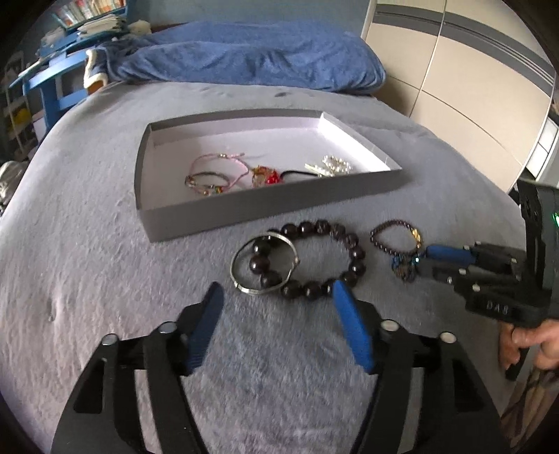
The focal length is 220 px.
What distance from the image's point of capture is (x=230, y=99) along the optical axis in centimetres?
43.9

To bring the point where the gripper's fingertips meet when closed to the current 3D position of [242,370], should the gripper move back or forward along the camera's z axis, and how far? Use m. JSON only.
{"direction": "back", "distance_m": 0.027}

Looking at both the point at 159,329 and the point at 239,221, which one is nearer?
the point at 159,329

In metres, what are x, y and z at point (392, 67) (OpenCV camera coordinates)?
(0.892, -1.296, 1.162)

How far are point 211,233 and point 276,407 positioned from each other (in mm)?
134

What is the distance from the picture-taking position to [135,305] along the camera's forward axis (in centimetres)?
11.5

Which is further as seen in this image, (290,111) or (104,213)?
(290,111)

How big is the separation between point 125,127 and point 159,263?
33.5cm

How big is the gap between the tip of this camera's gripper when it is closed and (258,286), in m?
0.020

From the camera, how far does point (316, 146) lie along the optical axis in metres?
0.303

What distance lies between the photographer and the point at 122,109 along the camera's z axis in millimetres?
361

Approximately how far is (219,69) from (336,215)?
823mm

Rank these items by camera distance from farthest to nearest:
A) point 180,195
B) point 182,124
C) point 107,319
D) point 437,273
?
point 182,124 → point 180,195 → point 437,273 → point 107,319

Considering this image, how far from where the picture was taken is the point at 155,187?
0.192m

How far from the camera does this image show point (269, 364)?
109 mm

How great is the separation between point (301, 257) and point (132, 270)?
0.132m

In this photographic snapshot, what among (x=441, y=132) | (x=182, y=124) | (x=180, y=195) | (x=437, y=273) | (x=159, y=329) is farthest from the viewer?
(x=441, y=132)

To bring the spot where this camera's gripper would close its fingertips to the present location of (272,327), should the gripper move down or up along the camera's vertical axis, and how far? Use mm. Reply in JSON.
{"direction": "down", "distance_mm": 26}

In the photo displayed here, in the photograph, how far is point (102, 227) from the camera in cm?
14.8

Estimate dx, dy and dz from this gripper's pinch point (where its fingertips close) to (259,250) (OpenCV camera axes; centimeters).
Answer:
(-1.4, -2.0, 2.5)

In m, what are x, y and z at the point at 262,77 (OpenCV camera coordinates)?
(-0.069, -0.630, 0.722)

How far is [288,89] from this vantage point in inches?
26.26

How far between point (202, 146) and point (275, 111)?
0.131 meters

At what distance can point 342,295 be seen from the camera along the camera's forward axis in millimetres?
103

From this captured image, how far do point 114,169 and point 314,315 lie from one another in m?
0.277

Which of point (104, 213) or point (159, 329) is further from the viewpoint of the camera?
point (104, 213)

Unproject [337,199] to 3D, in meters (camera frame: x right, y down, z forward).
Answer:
(0.060, -0.033, 0.218)
